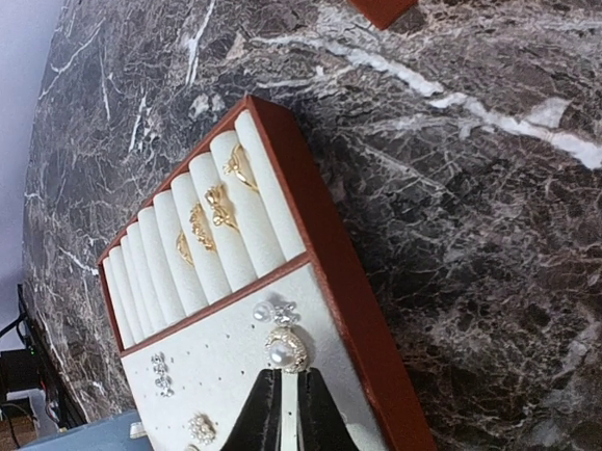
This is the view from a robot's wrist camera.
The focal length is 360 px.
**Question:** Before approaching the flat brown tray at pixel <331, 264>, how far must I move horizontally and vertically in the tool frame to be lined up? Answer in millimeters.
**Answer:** Right by 12 mm, then up by 26 mm

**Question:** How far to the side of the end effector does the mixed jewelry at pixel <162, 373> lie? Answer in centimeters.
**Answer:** Left by 5.9 cm

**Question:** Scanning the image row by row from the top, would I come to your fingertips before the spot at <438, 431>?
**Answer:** Yes

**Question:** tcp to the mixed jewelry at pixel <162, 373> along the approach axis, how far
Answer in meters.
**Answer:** 0.036 m

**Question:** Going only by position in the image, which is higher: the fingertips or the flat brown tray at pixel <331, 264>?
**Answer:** The flat brown tray at pixel <331, 264>

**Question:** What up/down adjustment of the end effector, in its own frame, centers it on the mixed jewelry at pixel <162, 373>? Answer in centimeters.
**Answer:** Down by 4.9 cm

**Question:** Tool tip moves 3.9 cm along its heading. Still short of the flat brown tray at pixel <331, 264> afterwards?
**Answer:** No

